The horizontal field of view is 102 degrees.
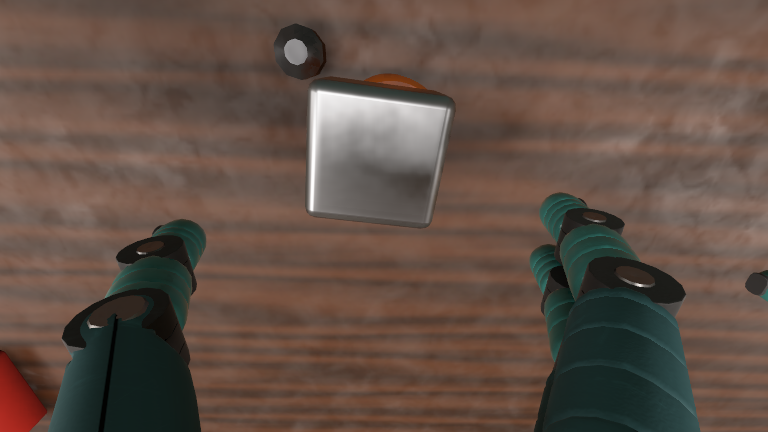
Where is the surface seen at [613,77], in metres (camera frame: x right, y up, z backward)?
(0.221, 0.133, -0.303)

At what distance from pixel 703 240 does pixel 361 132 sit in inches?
17.86

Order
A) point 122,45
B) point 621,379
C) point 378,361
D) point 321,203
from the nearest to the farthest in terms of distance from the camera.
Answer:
point 621,379 < point 321,203 < point 122,45 < point 378,361

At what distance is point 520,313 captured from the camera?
1.404ft

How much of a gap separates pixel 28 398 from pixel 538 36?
32.51 inches

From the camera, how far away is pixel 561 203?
0.370ft

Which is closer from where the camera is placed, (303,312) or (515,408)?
(303,312)

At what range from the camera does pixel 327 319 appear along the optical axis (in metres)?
0.428

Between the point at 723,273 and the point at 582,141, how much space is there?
0.285 metres

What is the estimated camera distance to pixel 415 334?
1.449 feet

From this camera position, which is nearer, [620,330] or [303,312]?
[620,330]

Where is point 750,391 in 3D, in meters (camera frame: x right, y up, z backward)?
(0.588, -0.282, -0.504)

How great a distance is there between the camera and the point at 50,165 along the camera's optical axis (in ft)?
1.089

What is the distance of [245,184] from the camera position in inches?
13.54

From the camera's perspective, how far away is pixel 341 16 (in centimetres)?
27.8

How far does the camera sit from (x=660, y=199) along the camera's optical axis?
35.8 cm

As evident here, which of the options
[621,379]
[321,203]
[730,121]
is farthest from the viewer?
[730,121]

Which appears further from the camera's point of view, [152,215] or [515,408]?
[515,408]

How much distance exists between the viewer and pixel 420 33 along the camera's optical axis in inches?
11.21

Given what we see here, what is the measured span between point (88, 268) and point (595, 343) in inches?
20.60

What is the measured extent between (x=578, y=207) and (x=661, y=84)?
311 millimetres

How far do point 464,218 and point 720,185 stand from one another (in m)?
0.286

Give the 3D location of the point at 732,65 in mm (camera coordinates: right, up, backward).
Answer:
(332, 144, -300)
